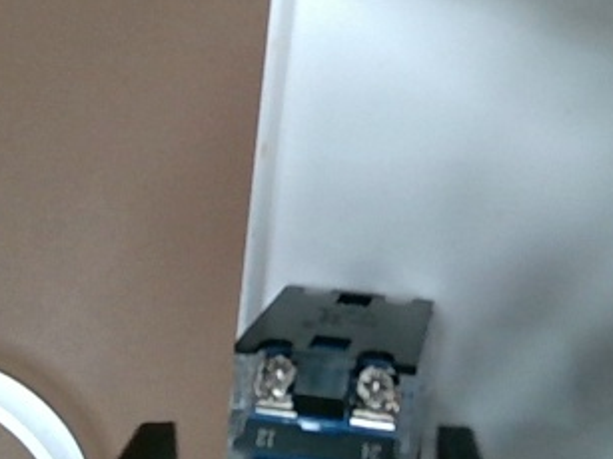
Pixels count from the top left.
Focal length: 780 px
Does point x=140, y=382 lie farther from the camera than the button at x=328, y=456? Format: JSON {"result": true}
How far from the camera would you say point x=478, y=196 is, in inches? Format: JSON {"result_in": 6.6}
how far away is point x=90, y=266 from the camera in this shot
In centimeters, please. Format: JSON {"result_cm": 41.3}
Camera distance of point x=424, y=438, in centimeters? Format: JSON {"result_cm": 17.7}
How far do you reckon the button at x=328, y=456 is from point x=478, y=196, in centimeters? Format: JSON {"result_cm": 6.6}
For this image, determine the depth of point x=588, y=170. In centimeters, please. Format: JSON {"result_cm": 16.4}
